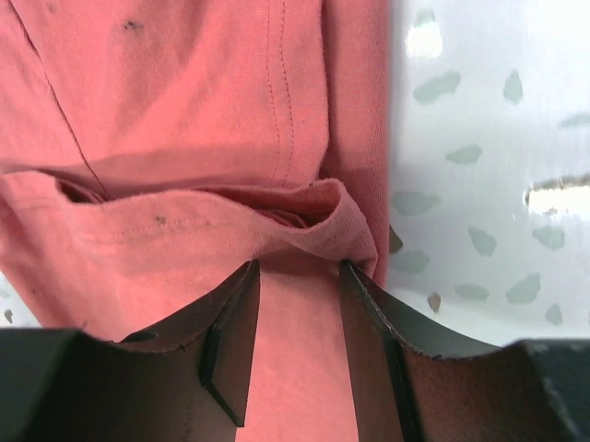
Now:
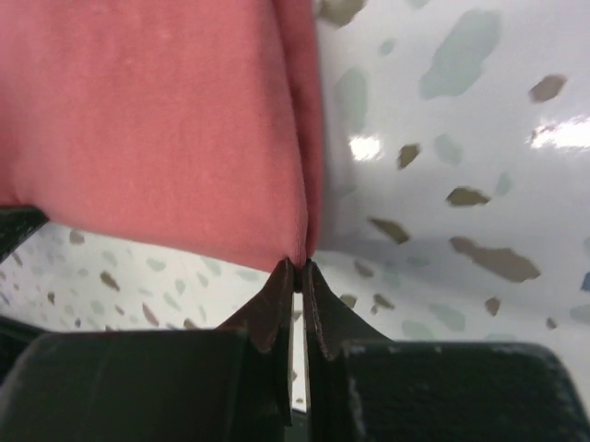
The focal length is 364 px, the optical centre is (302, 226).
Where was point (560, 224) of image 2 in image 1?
out of view
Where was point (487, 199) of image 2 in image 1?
out of view
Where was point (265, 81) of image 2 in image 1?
out of view
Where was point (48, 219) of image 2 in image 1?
out of view
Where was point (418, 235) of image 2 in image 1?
out of view
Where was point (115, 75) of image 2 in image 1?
out of view
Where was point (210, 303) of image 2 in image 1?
out of view
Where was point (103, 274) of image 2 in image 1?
out of view
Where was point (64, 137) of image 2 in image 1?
out of view
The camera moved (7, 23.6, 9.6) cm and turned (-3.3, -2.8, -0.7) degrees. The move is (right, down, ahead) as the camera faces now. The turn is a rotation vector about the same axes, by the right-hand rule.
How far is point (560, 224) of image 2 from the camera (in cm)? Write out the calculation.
Match in image 1: out of view, so can't triangulate
Depth ≈ 11.6 cm
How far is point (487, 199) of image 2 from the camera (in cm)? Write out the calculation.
Match in image 1: out of view, so can't triangulate
Depth ≈ 12.3 cm
